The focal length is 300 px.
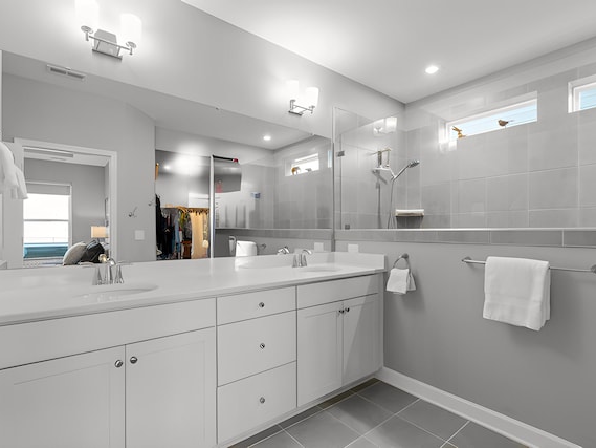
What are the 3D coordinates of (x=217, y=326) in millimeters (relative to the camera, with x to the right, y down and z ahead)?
(-389, 493, 1442)

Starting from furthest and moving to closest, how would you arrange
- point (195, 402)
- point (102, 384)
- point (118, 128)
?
1. point (118, 128)
2. point (195, 402)
3. point (102, 384)

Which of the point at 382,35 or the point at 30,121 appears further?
the point at 382,35

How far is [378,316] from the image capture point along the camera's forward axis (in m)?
2.32

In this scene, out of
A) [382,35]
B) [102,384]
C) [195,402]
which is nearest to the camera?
[102,384]

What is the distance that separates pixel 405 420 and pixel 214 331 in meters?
1.32

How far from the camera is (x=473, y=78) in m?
2.99

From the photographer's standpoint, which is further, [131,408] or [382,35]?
[382,35]

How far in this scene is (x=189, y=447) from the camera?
1.35 meters

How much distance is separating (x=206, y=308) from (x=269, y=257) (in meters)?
0.98

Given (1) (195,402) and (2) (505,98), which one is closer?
(1) (195,402)

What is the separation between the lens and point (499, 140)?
8.90 feet

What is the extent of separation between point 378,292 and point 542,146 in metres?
1.77

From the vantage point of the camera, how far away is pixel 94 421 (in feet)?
3.68

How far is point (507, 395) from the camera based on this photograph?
1728 millimetres

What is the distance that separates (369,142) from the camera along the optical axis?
2990 mm

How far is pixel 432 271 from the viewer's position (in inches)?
81.1

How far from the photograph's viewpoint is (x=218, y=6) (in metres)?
1.96

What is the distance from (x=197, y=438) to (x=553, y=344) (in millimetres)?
1817

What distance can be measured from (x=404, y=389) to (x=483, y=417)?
505mm

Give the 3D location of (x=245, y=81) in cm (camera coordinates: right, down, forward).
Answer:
(-39, -104, 220)

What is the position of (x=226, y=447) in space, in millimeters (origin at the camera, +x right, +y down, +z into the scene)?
(-373, 1164, 1568)

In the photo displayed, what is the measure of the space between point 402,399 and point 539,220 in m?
1.77
